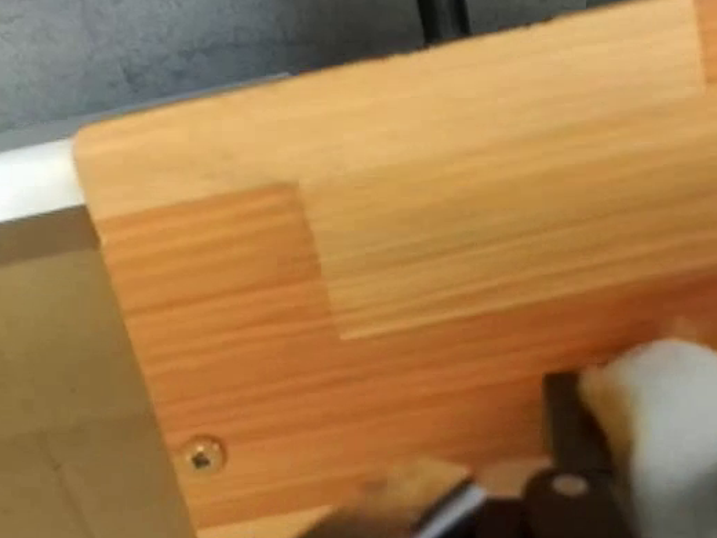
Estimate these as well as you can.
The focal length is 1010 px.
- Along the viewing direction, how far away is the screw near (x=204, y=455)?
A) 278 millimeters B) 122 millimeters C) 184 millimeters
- C
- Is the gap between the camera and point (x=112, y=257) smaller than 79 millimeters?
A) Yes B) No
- B
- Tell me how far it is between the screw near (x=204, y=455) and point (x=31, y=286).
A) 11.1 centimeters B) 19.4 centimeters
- A
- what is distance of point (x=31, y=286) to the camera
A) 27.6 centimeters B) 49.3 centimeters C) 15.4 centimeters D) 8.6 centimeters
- A
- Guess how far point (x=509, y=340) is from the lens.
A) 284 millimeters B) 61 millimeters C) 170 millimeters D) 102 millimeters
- C
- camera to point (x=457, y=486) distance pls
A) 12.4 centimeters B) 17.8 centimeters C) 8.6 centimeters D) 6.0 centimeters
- A
